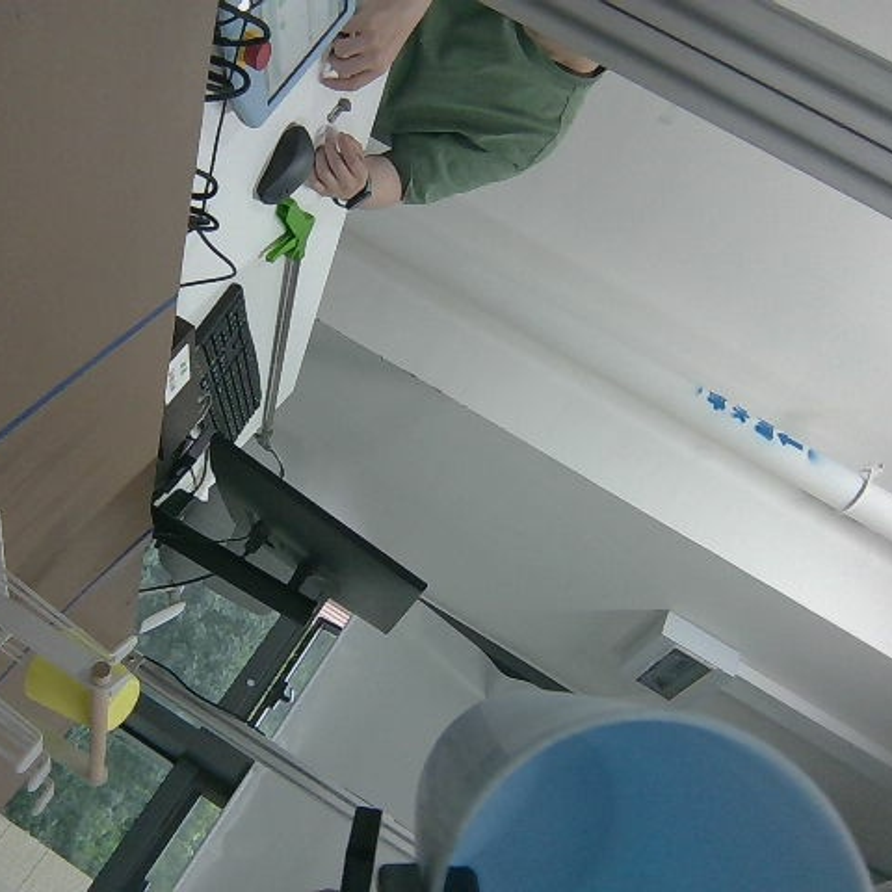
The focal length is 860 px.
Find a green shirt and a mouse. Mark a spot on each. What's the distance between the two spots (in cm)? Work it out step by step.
Green shirt: pixel (478, 106), depth ≈ 141.2 cm
Mouse: pixel (292, 162), depth ≈ 109.8 cm
Offset in the image plane ≈ 33.9 cm
Depth offset = 141.2 − 109.8 = 31.4 cm
Distance = √(offset in the image plane² + depth offset²) = √(33.9² + 31.4²) = 46.2 cm
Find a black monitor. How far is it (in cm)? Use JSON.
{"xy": [333, 562], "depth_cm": 113.9}
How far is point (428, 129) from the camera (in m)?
1.458
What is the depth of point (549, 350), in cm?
262.0
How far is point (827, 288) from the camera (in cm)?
243.9
